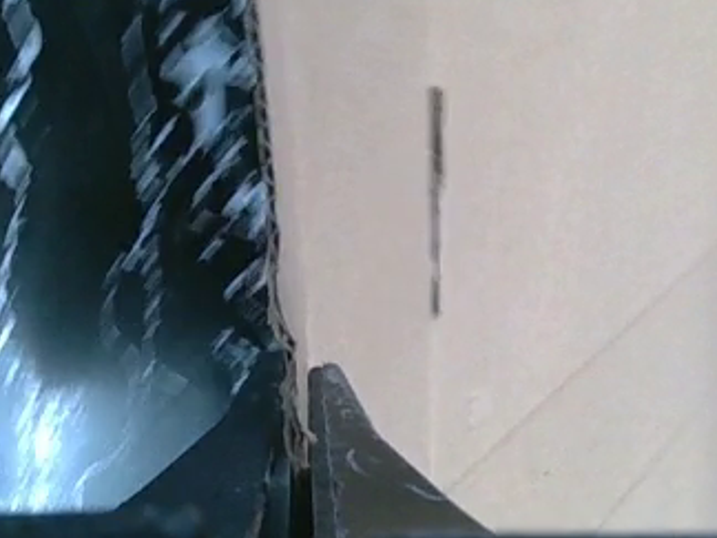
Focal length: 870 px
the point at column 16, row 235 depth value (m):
0.274
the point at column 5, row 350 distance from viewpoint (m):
0.277
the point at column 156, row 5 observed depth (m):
0.284
